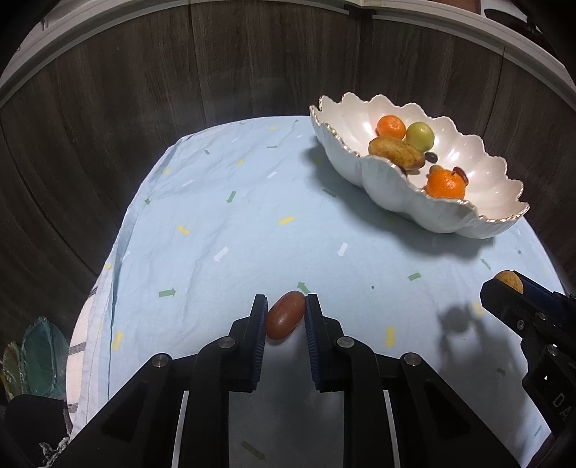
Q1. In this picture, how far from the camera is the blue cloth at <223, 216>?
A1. 0.195 metres

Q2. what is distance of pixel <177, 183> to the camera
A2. 0.227 metres

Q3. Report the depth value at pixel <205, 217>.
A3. 0.194 metres

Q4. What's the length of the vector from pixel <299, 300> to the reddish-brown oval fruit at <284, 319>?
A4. 0.015 metres

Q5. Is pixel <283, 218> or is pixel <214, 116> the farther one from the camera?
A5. pixel <214, 116>

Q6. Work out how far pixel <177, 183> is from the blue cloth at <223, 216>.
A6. 0.088 metres

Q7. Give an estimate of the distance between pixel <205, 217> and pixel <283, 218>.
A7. 0.072 metres

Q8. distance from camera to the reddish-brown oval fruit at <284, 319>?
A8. 0.110 metres

